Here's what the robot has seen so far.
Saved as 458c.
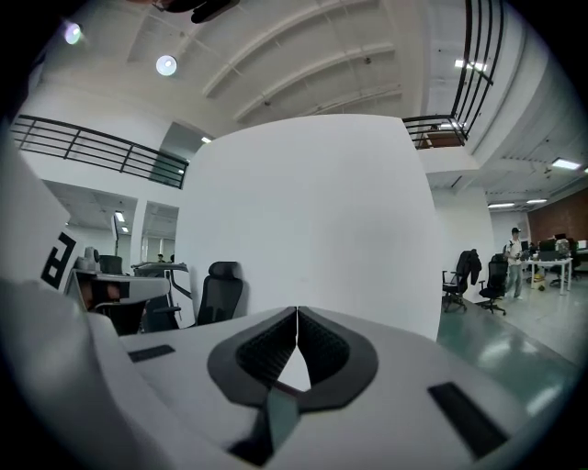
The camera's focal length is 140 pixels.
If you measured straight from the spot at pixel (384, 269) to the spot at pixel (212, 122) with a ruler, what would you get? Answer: 6.000 m.
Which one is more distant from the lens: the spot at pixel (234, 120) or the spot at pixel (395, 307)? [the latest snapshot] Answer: The spot at pixel (234, 120).
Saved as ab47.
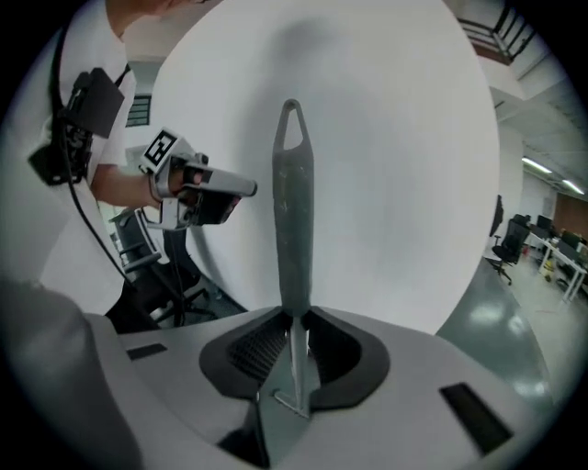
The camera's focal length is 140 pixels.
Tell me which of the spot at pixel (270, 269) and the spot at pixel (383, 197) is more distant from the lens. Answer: The spot at pixel (270, 269).
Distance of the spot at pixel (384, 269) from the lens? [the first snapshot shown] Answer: 0.616 m.
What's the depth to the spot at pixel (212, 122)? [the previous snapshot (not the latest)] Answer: 3.523 m.
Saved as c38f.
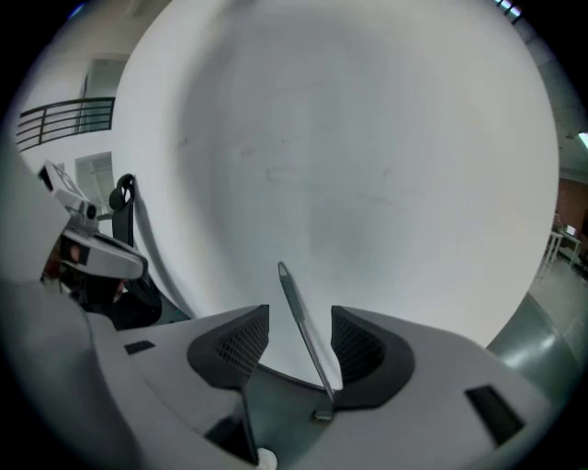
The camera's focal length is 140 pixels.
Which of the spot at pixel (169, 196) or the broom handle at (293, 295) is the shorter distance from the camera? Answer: The broom handle at (293, 295).
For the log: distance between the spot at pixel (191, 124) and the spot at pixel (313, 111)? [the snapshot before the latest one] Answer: 0.846 m.
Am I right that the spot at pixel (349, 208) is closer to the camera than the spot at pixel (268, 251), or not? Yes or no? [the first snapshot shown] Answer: Yes.
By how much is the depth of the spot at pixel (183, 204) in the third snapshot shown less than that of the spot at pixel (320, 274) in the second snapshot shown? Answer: 0.126 m.
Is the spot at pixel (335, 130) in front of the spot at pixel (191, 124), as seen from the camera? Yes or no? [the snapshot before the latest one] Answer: Yes.
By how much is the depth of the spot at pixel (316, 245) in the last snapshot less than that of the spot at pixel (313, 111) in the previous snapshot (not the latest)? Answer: 0.076 m.
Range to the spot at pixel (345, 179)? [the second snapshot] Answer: 0.303 m.
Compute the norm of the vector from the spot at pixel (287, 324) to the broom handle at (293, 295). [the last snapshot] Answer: 0.116 m.
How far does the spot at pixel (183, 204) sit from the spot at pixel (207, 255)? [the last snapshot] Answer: 0.156 m.
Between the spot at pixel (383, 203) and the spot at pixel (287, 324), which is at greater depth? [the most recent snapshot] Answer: The spot at pixel (287, 324).
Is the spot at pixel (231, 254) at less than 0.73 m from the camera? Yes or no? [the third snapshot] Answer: Yes.
